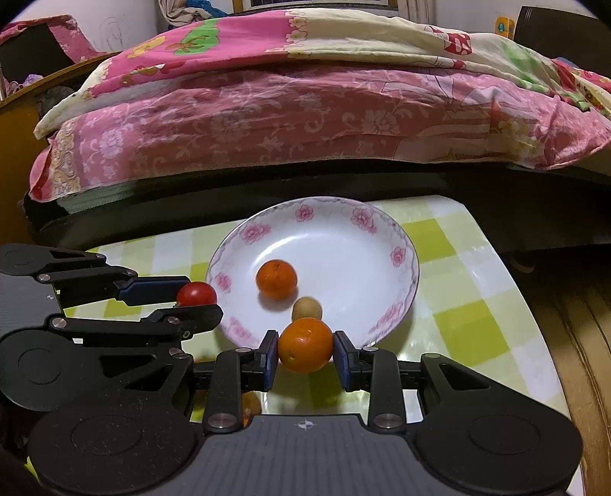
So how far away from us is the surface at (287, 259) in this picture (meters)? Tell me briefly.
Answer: The depth of the surface at (287, 259) is 0.28 meters.
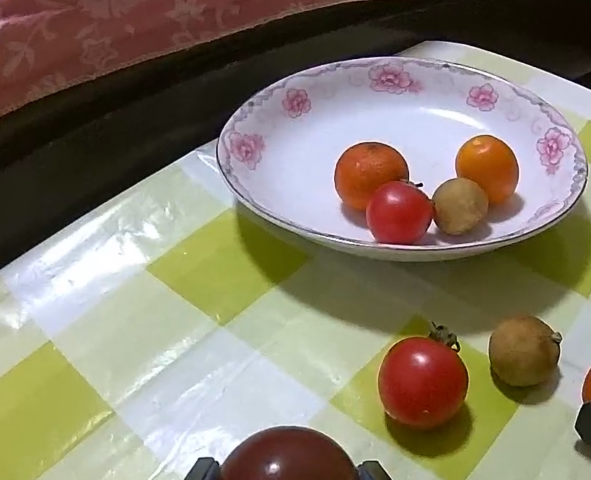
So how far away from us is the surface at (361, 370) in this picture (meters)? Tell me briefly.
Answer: The depth of the surface at (361, 370) is 0.20 meters.
